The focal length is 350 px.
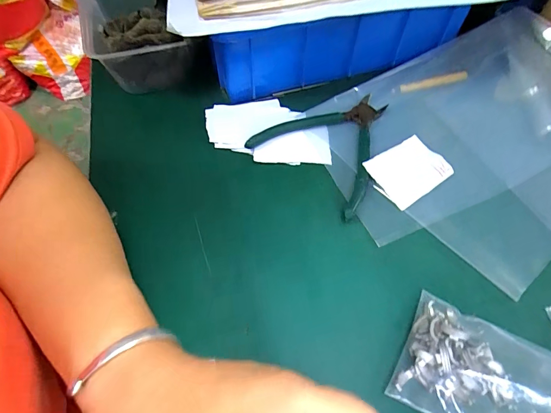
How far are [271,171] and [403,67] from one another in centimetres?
19.7

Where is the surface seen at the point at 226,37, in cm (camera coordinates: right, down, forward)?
(-4.1, -14.3, 30.0)

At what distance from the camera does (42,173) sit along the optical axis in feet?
0.75

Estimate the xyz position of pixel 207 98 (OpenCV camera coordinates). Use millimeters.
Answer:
(-77, -122, 397)

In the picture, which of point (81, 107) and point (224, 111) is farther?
point (81, 107)

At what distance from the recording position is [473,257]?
285mm

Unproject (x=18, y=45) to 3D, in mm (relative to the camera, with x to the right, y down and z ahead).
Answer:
(-1146, -715, 1573)

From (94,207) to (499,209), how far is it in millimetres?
322

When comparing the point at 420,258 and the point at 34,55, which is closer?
the point at 420,258

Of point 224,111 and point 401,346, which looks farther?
point 224,111

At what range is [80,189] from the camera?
0.24 meters

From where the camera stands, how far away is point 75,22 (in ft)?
5.50

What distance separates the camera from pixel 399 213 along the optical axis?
11.96 inches

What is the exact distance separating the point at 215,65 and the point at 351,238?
8.43 inches

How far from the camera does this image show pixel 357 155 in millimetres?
329

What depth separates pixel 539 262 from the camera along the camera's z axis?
281 mm

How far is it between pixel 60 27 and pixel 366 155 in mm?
1913

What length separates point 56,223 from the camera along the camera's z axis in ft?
0.69

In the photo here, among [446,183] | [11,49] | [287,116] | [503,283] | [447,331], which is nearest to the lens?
[447,331]

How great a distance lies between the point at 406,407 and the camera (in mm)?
221

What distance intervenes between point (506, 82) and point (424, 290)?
0.25m

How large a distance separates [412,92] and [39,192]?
35.1 cm

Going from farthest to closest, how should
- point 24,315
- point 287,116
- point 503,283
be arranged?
1. point 287,116
2. point 503,283
3. point 24,315
